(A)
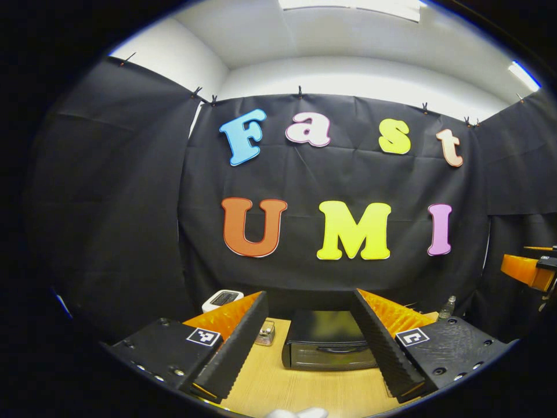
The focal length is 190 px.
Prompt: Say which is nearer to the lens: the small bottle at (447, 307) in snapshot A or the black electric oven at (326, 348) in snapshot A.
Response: the black electric oven

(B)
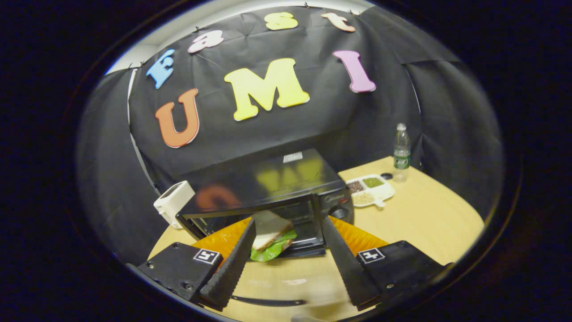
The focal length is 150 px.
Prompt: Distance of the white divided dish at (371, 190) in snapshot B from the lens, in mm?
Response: 387 mm

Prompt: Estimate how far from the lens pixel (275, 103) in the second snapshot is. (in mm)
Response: 557 mm

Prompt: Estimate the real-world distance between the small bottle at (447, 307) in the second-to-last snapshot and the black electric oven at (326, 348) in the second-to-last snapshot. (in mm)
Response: 493 mm

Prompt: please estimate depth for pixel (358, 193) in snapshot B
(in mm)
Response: 396 mm

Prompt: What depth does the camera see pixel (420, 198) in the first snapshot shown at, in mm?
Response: 648 mm

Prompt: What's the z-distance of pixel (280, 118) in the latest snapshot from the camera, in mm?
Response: 576 mm

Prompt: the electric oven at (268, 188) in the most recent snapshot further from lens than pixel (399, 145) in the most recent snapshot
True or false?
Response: false

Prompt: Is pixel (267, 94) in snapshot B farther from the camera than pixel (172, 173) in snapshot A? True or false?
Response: false

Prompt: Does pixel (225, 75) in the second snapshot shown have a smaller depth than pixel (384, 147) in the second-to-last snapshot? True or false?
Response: true

